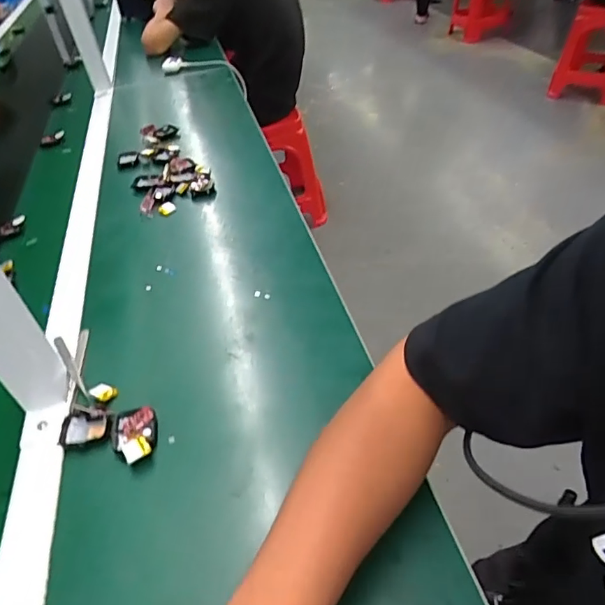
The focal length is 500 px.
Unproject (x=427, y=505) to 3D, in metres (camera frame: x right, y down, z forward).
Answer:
(0.091, 0.149, 0.365)

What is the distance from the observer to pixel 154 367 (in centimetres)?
51.3

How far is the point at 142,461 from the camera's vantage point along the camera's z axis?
42.8 cm

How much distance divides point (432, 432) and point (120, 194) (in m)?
0.642

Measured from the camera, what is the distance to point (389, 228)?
1818 mm

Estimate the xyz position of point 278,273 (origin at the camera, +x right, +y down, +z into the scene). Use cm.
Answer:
(-2.9, -3.5, 60.7)

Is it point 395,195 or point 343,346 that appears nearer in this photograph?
point 343,346

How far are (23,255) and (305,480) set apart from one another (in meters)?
0.629

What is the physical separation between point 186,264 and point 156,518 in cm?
32.9

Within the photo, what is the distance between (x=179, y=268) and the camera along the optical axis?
2.084ft

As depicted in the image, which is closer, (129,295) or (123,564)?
(123,564)

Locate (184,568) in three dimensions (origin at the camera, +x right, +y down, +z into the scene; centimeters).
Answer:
(-8.9, 20.0, 37.5)

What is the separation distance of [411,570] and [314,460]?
0.348ft

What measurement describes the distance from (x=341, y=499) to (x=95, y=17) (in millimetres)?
2072

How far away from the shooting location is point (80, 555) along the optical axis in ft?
1.248

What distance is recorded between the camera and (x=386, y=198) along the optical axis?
1.849m

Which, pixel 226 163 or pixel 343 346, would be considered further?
pixel 226 163

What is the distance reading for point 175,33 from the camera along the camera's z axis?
4.198 feet

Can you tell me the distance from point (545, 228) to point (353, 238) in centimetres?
63.3

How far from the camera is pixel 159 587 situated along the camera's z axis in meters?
0.365

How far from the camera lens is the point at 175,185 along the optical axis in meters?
0.778

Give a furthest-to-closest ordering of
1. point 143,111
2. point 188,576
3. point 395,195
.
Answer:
point 395,195
point 143,111
point 188,576

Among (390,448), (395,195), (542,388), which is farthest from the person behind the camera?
(395,195)
